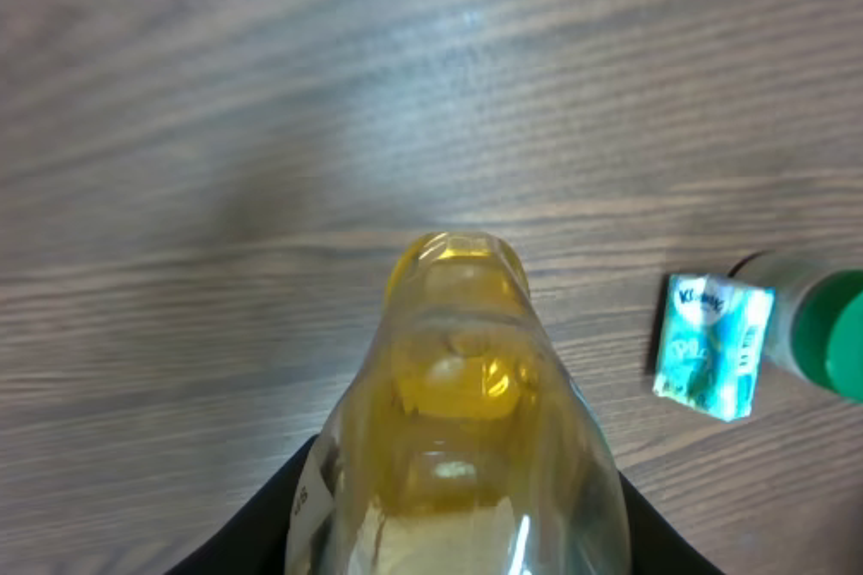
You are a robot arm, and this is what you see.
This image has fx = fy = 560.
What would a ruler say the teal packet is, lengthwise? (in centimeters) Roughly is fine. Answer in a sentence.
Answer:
Based on the photo, the length of the teal packet is estimated at 8 cm.
